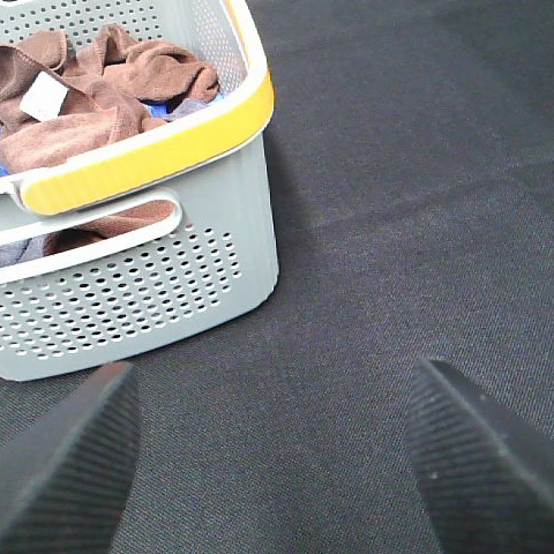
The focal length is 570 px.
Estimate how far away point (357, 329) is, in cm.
41.9
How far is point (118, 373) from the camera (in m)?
0.107
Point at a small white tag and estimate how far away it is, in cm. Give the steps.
Position in the image: (40, 103)
Opposite edges: (33, 117), (58, 80)
Size in pixels = √((58 - 33)² + (117 - 80)²) = 45 px
Physical size ≈ 3.4 cm
Depth = focal length × physical size / size in pixels = 570 × 3.4 / 45 = 43.1 cm
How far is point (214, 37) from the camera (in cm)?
51.4
